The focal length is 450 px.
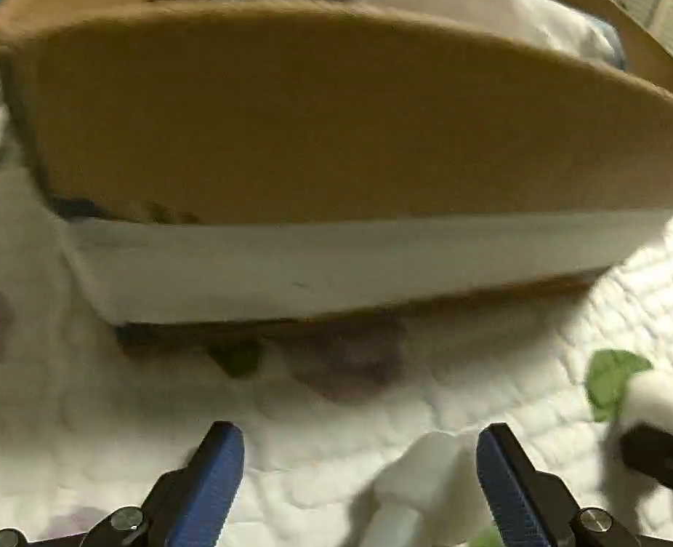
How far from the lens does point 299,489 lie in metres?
0.120

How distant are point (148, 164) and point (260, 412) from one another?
90mm

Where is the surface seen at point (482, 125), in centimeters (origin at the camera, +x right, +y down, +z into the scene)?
(2.7, -2.9, 7.9)

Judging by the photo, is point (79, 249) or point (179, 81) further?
point (79, 249)

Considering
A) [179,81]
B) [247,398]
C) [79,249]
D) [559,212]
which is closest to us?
[179,81]

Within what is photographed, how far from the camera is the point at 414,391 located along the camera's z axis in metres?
0.149

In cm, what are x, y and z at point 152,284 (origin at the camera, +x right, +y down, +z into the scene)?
(-4.2, 0.2, 9.6)

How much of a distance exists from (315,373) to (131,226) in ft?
0.283

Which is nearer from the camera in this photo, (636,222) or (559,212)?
(559,212)

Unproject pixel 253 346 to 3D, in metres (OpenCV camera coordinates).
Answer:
(-0.028, 0.024, 0.148)

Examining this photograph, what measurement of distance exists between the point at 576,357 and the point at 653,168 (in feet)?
0.298

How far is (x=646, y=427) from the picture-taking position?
13.1 centimetres

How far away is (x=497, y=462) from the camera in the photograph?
9.5 cm

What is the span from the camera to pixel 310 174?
0.080 metres

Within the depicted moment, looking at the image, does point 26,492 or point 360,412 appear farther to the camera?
point 360,412

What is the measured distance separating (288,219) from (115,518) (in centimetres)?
6.9

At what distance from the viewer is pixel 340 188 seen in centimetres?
8.4

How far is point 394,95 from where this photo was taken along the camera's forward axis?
7.0cm

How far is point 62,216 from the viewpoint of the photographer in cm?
7.4

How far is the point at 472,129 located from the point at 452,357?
10.0cm

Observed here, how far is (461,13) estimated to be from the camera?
3.24 inches

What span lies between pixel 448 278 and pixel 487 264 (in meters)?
0.013

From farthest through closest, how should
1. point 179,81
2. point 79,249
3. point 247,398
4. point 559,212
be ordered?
point 247,398 > point 559,212 > point 79,249 > point 179,81
